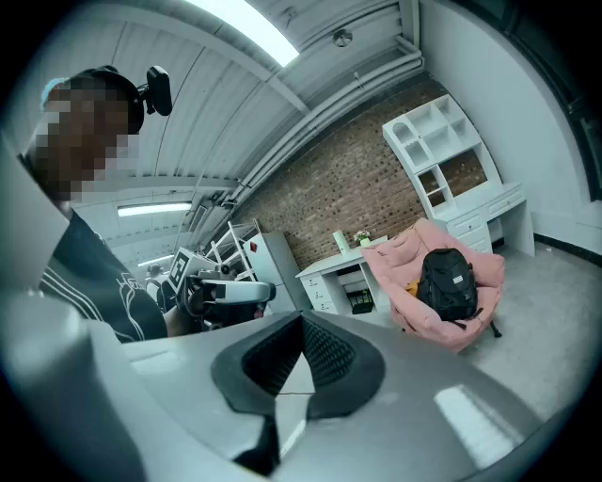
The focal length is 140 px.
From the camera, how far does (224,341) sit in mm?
64

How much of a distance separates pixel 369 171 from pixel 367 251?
1270mm

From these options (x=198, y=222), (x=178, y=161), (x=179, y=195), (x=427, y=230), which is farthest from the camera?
(x=198, y=222)

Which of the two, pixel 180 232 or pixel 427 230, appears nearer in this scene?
pixel 427 230

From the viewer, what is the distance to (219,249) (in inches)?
122.80

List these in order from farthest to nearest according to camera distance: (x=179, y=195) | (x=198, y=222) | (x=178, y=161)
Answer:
(x=198, y=222), (x=179, y=195), (x=178, y=161)

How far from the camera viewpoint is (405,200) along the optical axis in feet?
5.008

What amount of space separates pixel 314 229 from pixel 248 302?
210.7cm

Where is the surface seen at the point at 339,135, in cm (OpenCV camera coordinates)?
(52.5, -149.6, 173.7)

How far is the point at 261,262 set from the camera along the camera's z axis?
212.5 cm

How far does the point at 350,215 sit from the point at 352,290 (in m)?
1.120

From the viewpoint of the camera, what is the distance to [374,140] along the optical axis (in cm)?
153.5

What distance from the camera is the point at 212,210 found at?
269.6cm

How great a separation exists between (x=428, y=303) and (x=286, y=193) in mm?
2319

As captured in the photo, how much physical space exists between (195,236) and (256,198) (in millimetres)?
2354

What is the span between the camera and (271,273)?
208.6 centimetres

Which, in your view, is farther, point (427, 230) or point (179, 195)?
point (179, 195)

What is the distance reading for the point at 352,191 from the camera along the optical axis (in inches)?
72.57

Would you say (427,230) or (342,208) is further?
(342,208)

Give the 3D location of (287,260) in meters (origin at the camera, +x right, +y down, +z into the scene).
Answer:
(-0.245, 0.336, 2.310)

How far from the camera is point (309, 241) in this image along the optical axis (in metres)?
2.328

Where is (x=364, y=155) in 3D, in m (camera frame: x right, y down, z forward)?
(0.828, -1.119, 1.652)

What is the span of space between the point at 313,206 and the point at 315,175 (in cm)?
47.6
